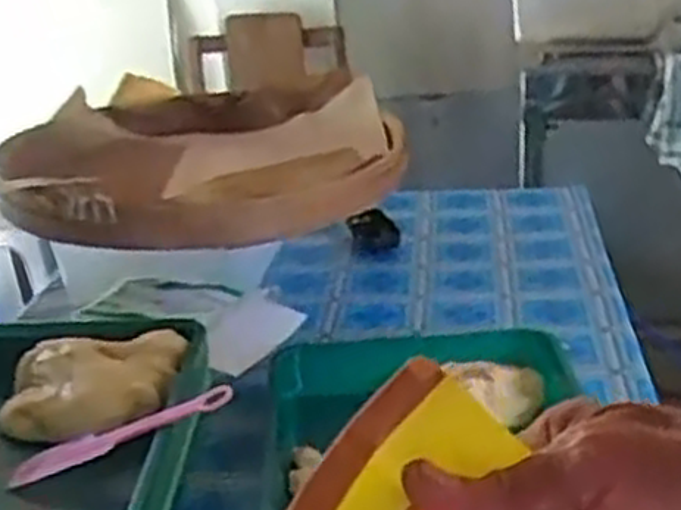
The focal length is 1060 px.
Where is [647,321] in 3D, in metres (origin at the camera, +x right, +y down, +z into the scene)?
(0.692, 0.150, 2.388)

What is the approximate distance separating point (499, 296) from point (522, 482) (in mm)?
898

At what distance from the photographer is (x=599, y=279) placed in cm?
119.2

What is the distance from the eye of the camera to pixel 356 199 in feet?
3.69

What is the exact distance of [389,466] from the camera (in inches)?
12.26

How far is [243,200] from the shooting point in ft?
3.45

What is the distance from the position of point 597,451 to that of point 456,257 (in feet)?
3.37

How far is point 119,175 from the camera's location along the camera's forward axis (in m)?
1.34

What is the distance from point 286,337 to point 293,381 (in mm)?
111

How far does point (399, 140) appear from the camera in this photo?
3.928 feet

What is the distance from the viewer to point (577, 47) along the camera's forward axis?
200.5cm

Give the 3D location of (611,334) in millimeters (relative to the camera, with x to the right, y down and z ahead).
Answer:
(273, 81, 1067)

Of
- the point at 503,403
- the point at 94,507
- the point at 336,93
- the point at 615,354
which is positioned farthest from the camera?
the point at 336,93

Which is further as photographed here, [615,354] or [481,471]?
[615,354]

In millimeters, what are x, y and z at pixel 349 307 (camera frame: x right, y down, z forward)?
(10, 59, 1178)

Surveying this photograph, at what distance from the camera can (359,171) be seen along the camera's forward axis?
3.608 feet

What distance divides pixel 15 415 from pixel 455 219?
2.376 feet

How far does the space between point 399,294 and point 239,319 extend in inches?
8.72

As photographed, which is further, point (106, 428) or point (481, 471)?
point (106, 428)

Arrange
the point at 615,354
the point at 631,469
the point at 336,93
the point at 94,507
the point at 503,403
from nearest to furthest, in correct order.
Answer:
the point at 631,469, the point at 94,507, the point at 503,403, the point at 615,354, the point at 336,93

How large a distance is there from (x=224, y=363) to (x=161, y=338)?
16.4 centimetres

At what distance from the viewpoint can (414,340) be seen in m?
1.02

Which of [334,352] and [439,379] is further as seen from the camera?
[334,352]
